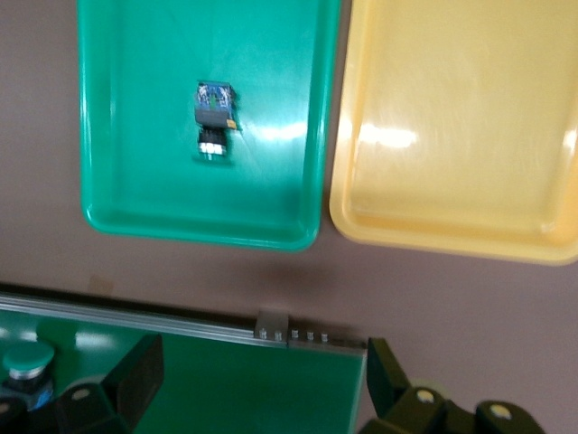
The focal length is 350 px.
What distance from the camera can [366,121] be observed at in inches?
14.17

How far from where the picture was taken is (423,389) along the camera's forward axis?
0.11m

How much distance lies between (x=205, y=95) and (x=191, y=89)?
3.9 cm

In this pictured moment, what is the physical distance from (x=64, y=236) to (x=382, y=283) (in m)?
0.37

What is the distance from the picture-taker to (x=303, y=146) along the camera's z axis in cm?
36.7

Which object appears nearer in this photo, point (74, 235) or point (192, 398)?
point (192, 398)

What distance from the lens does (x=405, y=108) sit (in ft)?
1.17

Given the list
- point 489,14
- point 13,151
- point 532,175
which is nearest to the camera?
point 489,14

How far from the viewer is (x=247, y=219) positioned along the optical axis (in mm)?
382

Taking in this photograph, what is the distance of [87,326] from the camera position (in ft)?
1.11

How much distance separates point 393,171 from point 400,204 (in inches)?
1.44

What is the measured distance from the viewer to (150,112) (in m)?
0.37

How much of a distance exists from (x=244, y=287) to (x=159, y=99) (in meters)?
0.23

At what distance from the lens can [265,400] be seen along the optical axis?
1.121 ft

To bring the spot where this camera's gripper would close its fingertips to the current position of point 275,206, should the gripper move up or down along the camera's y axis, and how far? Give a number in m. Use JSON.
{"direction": "up", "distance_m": 0.073}

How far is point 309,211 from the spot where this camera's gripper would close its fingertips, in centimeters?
20.9

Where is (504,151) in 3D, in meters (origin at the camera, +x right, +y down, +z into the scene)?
(0.220, -0.069, 0.357)

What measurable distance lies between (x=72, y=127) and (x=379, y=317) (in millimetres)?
399

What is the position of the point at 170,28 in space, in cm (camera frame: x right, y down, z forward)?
(-12.4, -19.5, 35.5)

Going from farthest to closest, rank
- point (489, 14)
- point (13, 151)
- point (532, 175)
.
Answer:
point (13, 151), point (532, 175), point (489, 14)

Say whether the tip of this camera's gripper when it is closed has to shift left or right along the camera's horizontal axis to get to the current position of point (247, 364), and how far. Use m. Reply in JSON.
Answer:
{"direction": "left", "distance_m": 0.031}

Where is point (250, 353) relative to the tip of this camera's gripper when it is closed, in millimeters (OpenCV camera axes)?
(-28, 69, 170)

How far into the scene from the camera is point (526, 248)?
13.84 inches

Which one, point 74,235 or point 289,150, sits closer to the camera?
point 289,150

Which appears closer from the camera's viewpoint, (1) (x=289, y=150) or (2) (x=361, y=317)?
(1) (x=289, y=150)

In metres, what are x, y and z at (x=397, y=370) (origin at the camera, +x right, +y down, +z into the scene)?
(0.037, 0.052, 0.120)

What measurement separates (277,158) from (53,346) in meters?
0.29
